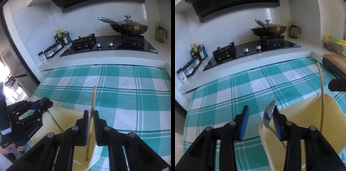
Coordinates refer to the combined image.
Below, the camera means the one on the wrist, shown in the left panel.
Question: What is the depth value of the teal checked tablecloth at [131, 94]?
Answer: 28.6 cm.

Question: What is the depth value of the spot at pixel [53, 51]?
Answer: 73.6 cm.

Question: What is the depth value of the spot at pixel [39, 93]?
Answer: 48.5 cm.

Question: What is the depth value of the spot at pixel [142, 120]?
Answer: 20.4 cm.

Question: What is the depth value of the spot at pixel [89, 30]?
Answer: 81.7 cm.

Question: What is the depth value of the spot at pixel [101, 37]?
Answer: 75.2 cm.

